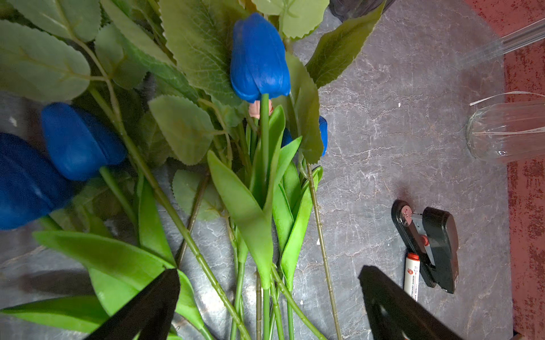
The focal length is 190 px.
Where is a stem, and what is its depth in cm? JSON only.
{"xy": [309, 170], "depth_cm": 18.7}
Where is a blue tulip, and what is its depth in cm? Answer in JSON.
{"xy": [260, 72], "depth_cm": 9.8}
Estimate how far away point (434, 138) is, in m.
0.344
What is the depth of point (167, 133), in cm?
8.6
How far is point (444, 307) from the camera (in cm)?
33.1
